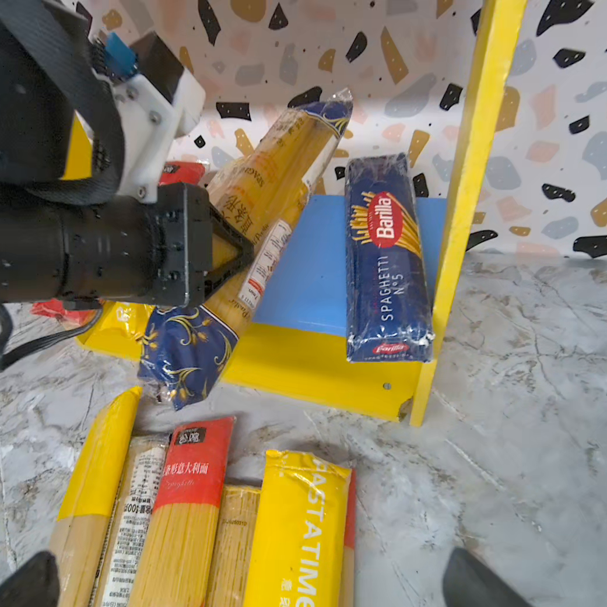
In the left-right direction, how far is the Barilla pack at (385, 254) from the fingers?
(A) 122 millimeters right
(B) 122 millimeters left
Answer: (A)
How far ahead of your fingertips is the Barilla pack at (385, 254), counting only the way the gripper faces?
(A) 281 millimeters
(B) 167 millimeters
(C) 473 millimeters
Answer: (A)
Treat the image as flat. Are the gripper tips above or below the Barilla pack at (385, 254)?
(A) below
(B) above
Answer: (A)
